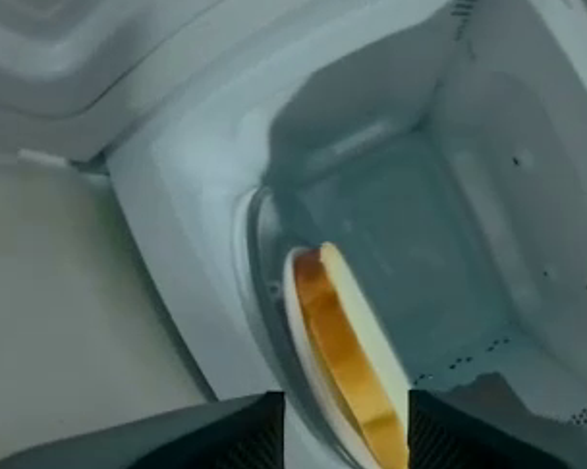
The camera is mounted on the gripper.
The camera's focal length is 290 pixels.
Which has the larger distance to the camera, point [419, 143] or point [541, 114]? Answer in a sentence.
It would be point [419, 143].
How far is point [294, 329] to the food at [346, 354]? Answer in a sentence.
I'd say 0.028 m.
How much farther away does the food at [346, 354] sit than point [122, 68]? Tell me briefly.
Just about 0.031 m.
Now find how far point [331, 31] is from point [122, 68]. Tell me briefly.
Estimated: 0.084 m.
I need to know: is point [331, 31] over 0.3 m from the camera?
no
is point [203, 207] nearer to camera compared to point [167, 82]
no
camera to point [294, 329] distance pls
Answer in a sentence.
The camera is 0.137 m from point [294, 329].
